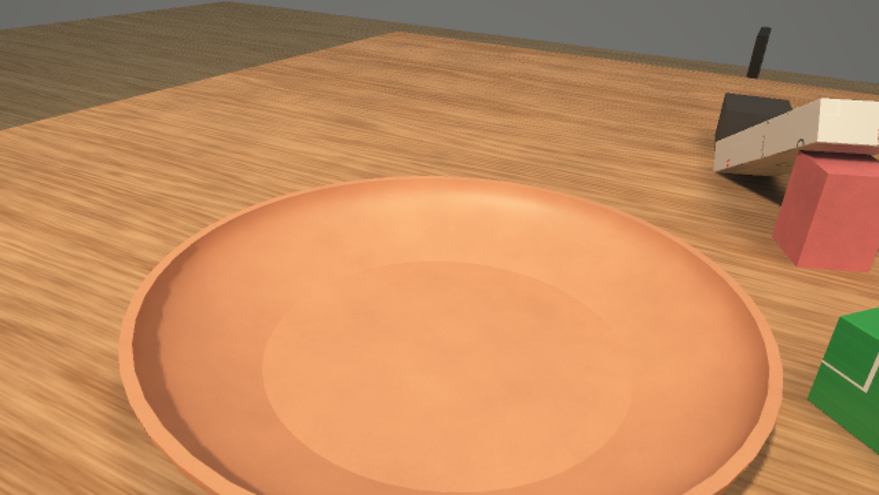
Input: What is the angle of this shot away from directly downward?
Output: 62 degrees
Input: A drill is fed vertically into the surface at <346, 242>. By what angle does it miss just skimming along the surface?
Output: 65 degrees
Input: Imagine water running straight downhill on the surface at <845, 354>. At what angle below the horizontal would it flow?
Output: 90 degrees
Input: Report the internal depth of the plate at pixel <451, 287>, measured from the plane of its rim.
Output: 3.1 centimeters
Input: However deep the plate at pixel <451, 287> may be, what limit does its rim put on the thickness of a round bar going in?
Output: 24.2 centimeters
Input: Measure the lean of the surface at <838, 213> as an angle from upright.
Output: 0 degrees
